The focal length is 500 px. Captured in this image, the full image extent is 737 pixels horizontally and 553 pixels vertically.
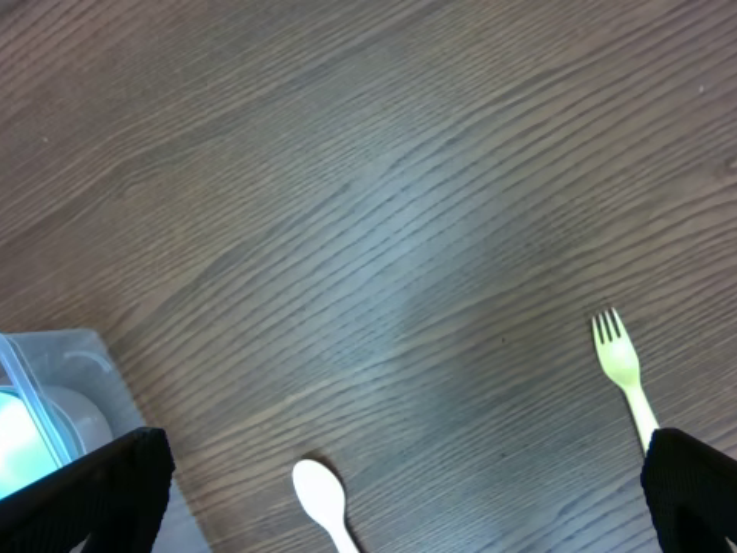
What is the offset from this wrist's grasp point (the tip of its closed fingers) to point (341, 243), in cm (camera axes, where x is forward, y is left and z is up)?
(28.0, 2.5, 5.9)

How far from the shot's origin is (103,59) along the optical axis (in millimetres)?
400

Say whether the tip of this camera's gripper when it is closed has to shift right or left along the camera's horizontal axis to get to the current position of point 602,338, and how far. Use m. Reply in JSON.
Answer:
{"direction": "right", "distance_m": 0.161}

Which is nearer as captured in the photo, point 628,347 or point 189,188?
point 628,347

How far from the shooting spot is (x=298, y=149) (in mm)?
378

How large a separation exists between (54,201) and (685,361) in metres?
0.494

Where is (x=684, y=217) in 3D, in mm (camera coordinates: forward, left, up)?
(338, -224, 42)

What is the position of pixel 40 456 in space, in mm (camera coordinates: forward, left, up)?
(389, 246, -136)

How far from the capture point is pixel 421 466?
14.52 inches

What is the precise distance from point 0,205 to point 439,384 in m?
0.377

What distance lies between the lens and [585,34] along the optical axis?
34.5 centimetres

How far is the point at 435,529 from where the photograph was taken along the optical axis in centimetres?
36.8

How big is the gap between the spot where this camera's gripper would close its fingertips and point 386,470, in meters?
0.299

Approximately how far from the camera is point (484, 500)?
1.189ft

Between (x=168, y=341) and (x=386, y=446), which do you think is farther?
(x=168, y=341)

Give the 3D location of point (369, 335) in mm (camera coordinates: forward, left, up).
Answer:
(373, -1, -44)

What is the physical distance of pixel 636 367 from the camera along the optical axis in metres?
0.339

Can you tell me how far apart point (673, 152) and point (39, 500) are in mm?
392

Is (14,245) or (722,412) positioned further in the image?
(14,245)

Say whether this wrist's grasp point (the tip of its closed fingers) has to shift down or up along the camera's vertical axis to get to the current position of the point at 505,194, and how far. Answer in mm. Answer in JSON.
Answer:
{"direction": "up", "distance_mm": 94}

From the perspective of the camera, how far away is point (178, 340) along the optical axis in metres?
0.395

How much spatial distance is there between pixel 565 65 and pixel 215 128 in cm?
26.4

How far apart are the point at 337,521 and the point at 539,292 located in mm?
227

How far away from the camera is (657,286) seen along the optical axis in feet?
1.119

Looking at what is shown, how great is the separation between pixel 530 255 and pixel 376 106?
0.516 ft
